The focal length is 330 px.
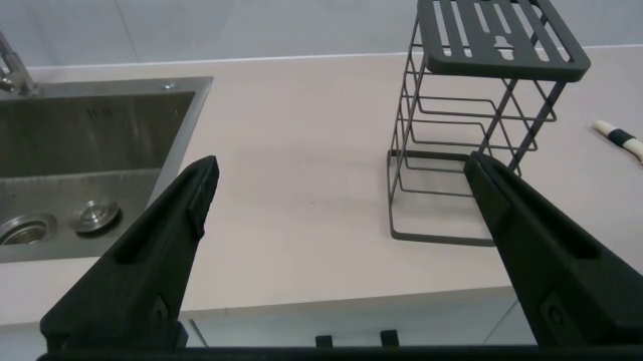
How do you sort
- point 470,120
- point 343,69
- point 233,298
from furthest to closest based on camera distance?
point 343,69 > point 470,120 > point 233,298

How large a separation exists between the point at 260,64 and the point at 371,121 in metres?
0.30

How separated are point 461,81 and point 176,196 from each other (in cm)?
65.1

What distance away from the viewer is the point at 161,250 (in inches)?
3.20

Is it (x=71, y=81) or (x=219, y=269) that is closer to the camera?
(x=219, y=269)

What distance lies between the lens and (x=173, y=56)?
69.3cm

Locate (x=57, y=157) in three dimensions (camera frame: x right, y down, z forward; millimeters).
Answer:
(-521, -59, 646)

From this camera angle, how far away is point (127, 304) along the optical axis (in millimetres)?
67

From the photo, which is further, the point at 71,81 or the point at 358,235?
the point at 71,81

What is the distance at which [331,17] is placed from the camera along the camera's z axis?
2.201ft

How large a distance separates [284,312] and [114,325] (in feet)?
0.85

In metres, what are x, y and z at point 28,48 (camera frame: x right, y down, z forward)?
(-0.590, -0.282, 0.659)

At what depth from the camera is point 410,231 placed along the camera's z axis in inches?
14.30

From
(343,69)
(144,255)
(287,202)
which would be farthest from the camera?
(343,69)

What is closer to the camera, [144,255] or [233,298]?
[144,255]

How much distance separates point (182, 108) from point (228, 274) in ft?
1.31

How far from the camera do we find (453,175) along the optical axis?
42.7 cm

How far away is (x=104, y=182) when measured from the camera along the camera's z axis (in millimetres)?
653

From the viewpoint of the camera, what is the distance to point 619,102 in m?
0.58

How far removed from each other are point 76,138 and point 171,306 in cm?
70.2

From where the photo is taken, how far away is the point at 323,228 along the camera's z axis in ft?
1.21

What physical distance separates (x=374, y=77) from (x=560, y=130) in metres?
0.33

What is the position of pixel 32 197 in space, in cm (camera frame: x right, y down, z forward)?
(-55.7, 1.8, 63.2)
